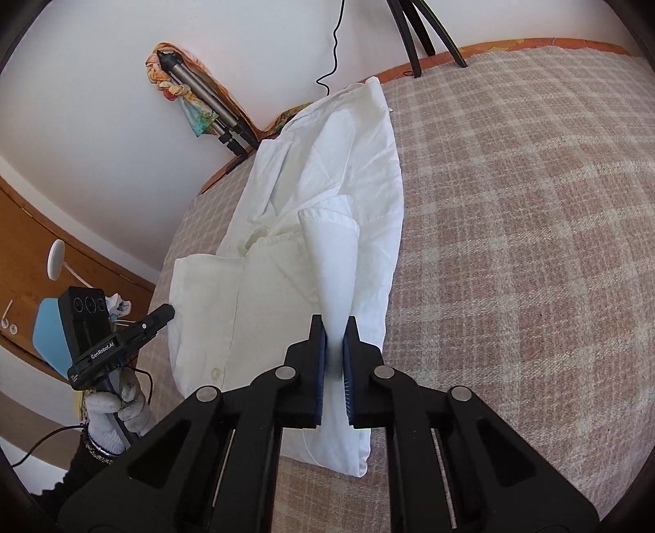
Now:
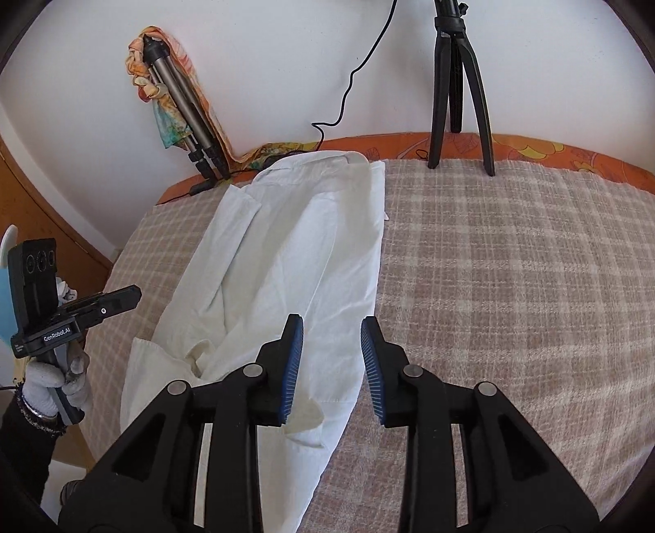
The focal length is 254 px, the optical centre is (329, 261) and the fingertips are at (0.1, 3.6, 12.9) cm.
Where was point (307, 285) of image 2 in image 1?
[341, 156]
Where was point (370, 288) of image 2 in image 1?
[390, 141]
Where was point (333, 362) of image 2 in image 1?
[374, 191]
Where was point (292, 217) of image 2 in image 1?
[319, 133]
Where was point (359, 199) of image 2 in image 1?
[365, 103]
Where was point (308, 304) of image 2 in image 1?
[344, 166]
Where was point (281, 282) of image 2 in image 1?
[320, 162]
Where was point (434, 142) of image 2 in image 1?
[411, 57]
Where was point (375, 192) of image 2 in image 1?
[375, 93]
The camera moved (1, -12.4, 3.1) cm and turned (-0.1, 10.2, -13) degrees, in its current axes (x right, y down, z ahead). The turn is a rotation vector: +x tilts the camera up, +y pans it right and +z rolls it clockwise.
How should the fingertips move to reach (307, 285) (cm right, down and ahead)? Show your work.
Same point in image 1: (341, 156)
Lens distortion: small
Corrected for the turn = (341, 156) rotated by (0.1, -10.2, 13) degrees = (319, 156)
Disparity in y = 156 − 285 = -129 px
Pixels from centre = 156 − 261 = -105 px
Depth = (focal length × move down − pixels from centre × move ahead) ÷ disparity = (254 × (-12.4) − (-105) × 3.1) ÷ (-129) = (-3149.6 − (-325.5)) ÷ (-129) = -2824.1 ÷ (-129) = 21.9 cm
Right of the camera = (x − centre x) × depth ÷ focal length = (307 − 329) × 21.9 ÷ 254 = -1.9 cm
Down from the camera = (y − centre y) × depth ÷ focal length = (285 − 261) × 21.9 ÷ 254 = 2.1 cm
From the fingertips = (right, down, depth) − fingertips = (-1.9, 2.1, 21.9) − (0.1, 3.6, 12.9) = (-2.0, -1.5, 9.0) cm
Would closing now pinch that exact spot? no
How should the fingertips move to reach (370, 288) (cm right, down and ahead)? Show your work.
Same point in image 1: (390, 141)
Lens distortion: too large to triangulate
Estimated depth ≈ 19.4 cm
Right of the camera = (x − centre x) × depth ÷ focal length = (370 − 329) × 19.4 ÷ 254 = 3.1 cm
Down from the camera = (y − centre y) × depth ÷ focal length = (288 − 261) × 19.4 ÷ 254 = 2.1 cm
From the fingertips = (right, down, depth) − fingertips = (3.1, 2.1, 19.4) − (0.1, 3.6, 12.9) = (3.0, -1.5, 6.5) cm
Would closing now pinch that exact spot? no
